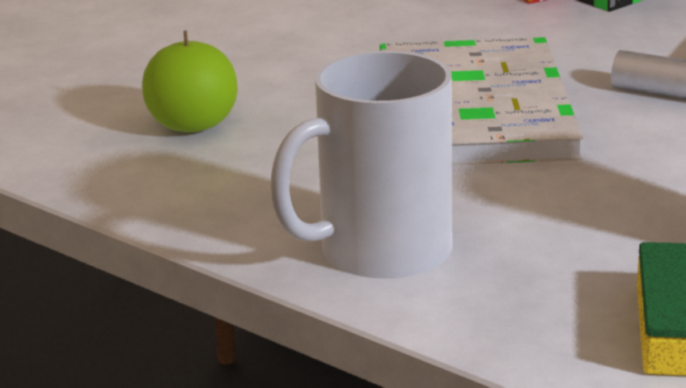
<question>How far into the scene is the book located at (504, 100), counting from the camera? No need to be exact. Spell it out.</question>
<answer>One hundred six centimetres.</answer>
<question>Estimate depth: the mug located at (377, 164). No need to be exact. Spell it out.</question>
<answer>Eighty-five centimetres.</answer>
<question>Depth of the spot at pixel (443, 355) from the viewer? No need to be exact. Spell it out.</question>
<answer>Eighty-one centimetres.</answer>
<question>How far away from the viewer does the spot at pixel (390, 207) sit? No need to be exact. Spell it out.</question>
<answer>Eighty-six centimetres.</answer>
